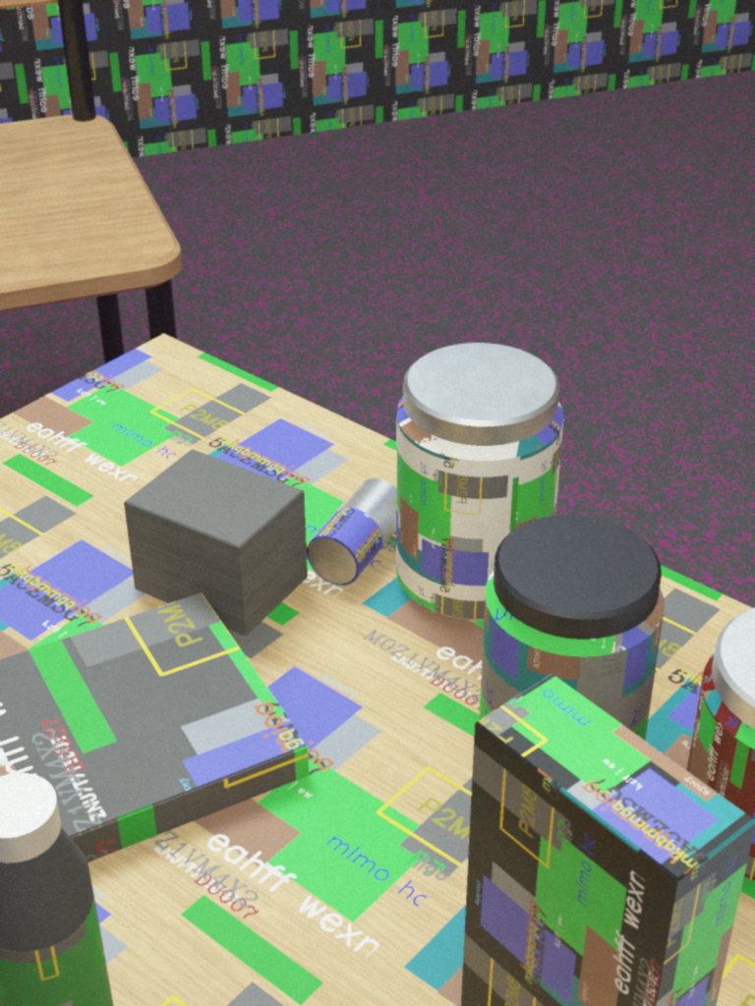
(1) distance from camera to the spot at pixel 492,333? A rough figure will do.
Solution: ~2291 millimeters.
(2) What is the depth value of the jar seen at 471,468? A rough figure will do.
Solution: ~739 millimeters.
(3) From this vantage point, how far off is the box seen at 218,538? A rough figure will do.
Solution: ~764 millimeters.
